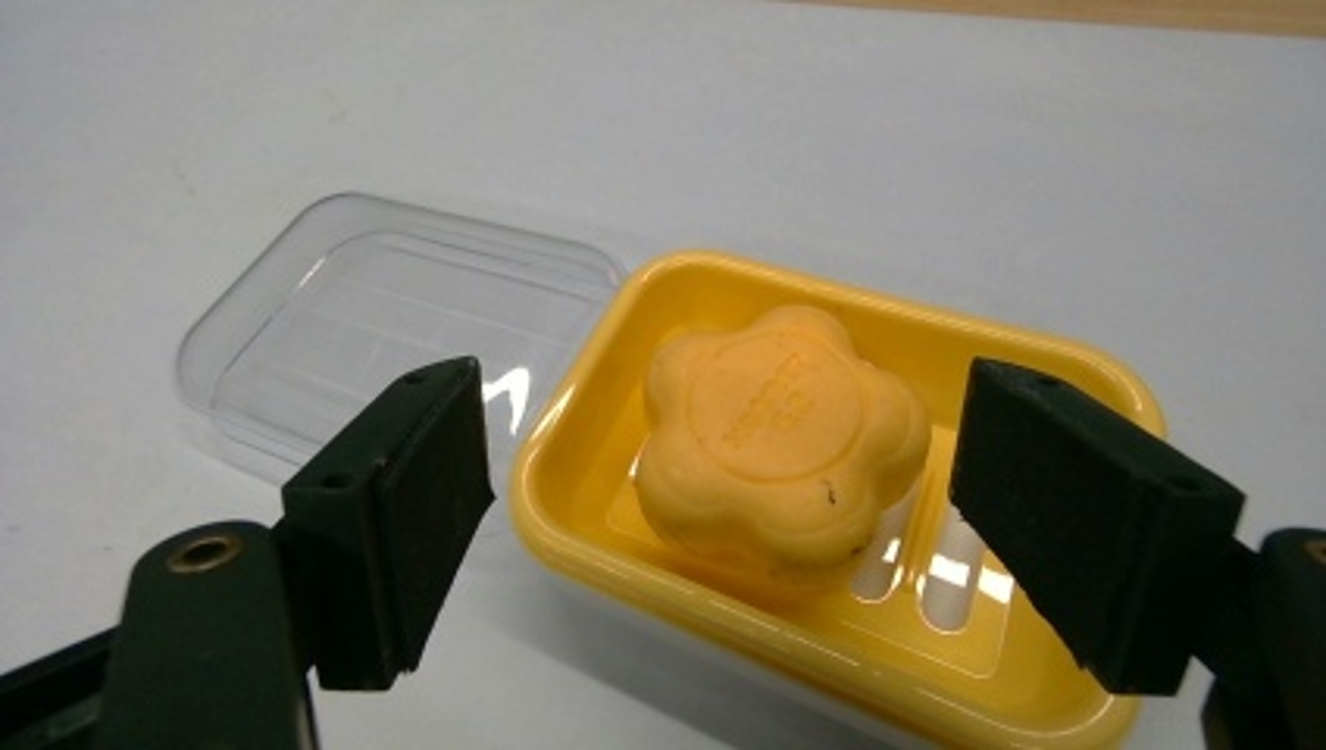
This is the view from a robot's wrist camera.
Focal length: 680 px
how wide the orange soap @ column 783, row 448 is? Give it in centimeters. About 6.0 centimeters
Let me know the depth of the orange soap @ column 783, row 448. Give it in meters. About 0.137 meters
